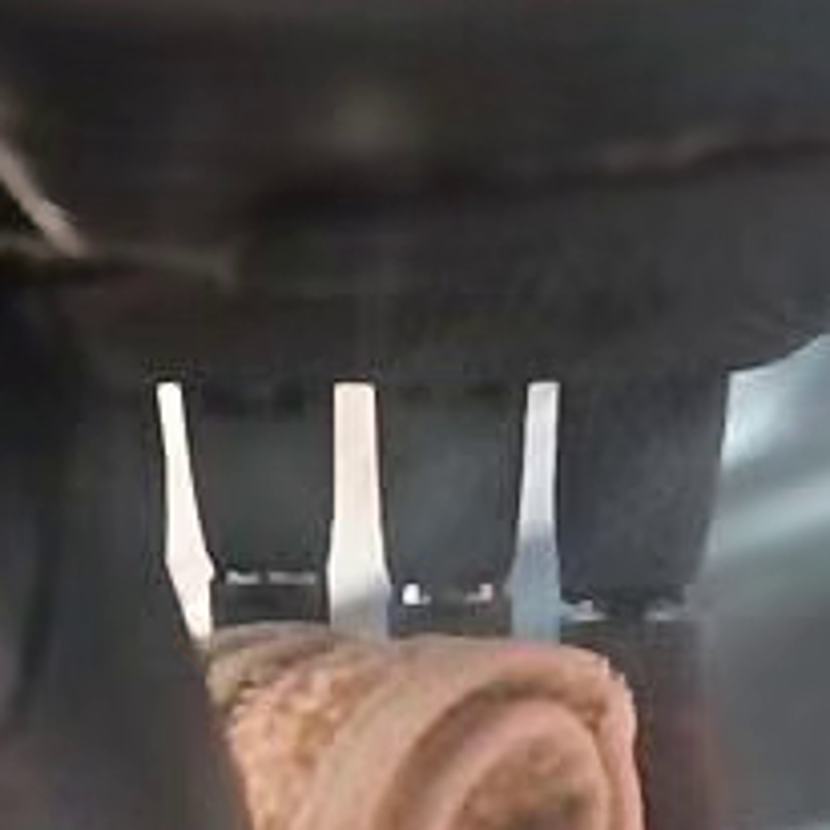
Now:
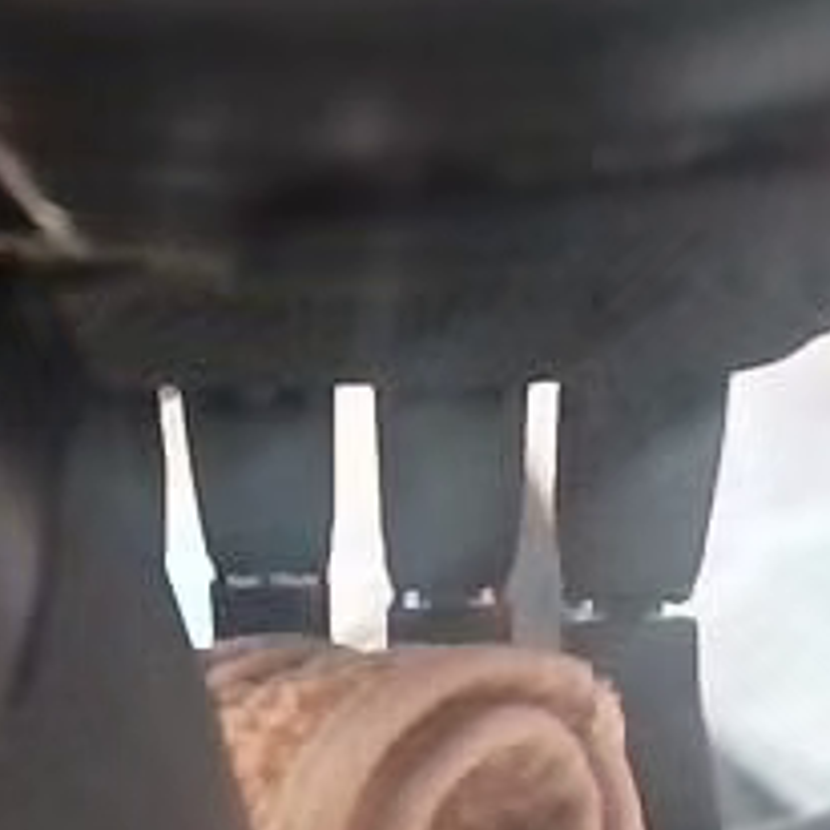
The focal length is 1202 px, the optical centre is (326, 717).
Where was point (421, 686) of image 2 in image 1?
moved
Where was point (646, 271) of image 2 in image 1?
on the gripper
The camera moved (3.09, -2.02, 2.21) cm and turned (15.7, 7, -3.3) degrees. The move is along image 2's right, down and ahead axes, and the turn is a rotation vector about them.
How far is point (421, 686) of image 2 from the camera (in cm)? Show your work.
Match in image 1: it moved, so can't triangulate
Depth by eye ≈ 8.6 cm
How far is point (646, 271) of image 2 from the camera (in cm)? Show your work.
Match in image 1: it moves with the camera, so can't triangulate
Depth by eye ≈ 6.0 cm
